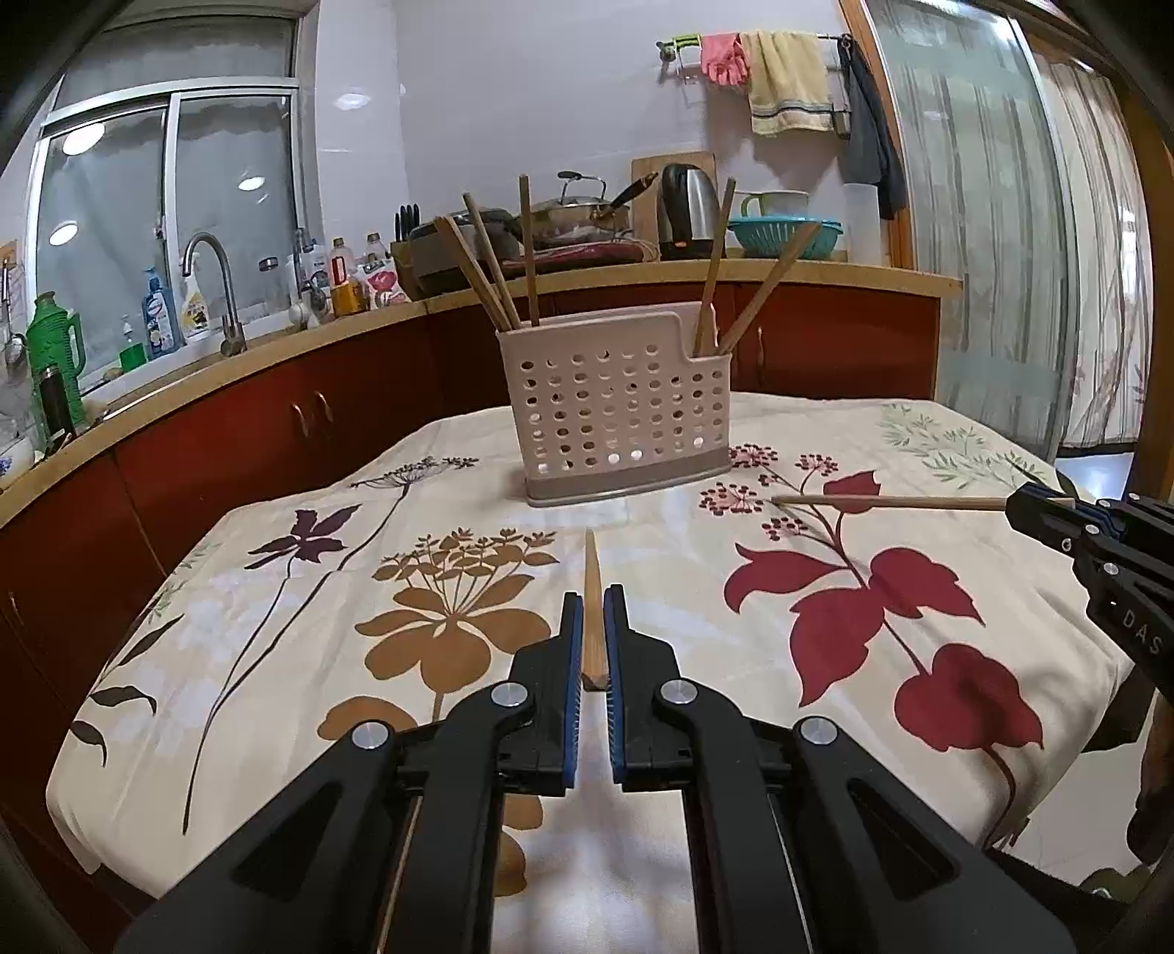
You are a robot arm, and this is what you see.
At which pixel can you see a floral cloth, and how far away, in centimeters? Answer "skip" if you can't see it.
(844, 602), 23.0 centimetres
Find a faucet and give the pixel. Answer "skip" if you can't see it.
(231, 328)
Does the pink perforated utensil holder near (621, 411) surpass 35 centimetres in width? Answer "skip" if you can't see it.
No.
